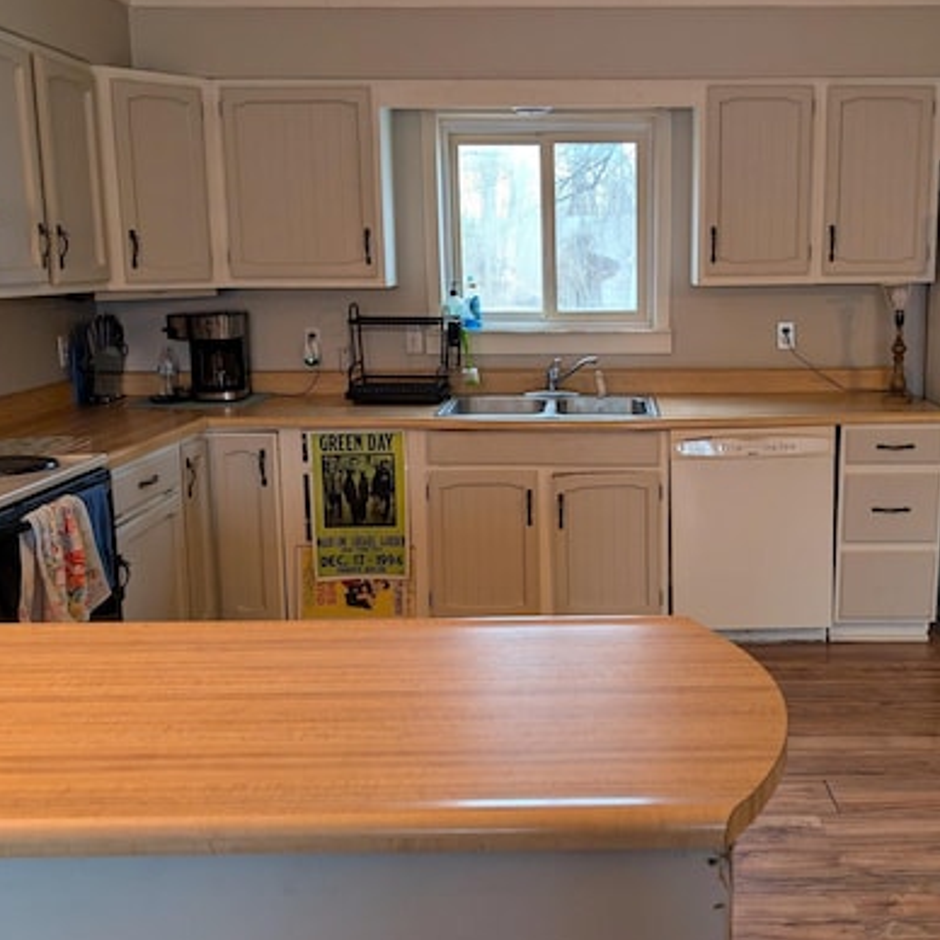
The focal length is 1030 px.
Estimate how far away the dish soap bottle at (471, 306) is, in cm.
414.5
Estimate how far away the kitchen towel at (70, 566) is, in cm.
249.4
